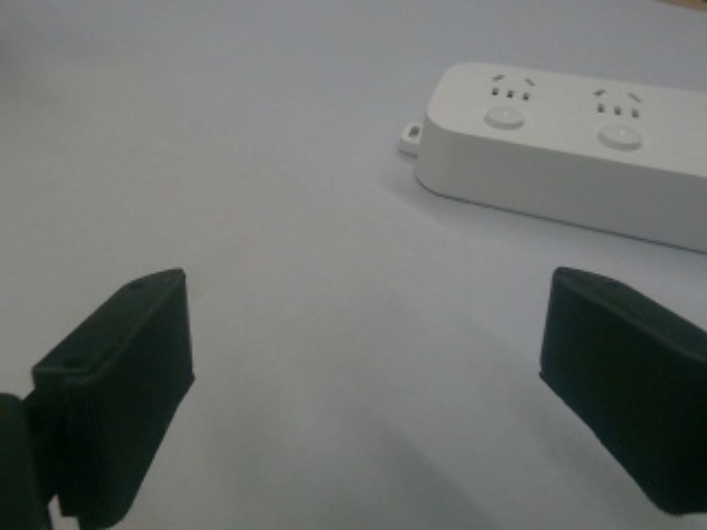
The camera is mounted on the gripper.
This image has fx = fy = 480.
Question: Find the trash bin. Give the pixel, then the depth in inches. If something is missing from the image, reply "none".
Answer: none

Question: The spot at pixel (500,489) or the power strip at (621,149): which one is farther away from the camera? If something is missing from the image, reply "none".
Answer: the power strip at (621,149)

